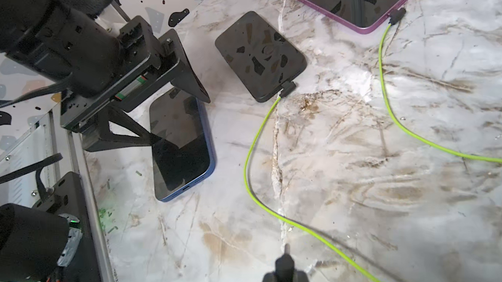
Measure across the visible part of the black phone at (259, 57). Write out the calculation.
Actual size ≈ 7.2 cm
Edge pixels: (237, 76), (284, 37)
Apparent size = √((284 − 237)² + (76 − 37)²) = 61 px
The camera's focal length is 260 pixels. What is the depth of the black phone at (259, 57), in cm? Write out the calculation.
Distance from the camera = focal length × actual size ÷ apparent size = 260 × 7.2 ÷ 61 = 30.7 cm
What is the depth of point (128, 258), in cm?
25.1
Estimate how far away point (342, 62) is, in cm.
26.8
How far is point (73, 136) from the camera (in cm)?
39.8
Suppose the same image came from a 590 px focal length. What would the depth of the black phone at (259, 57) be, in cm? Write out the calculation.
Distance from the camera = focal length × actual size ÷ apparent size = 590 × 7.2 ÷ 61 = 69.6 cm
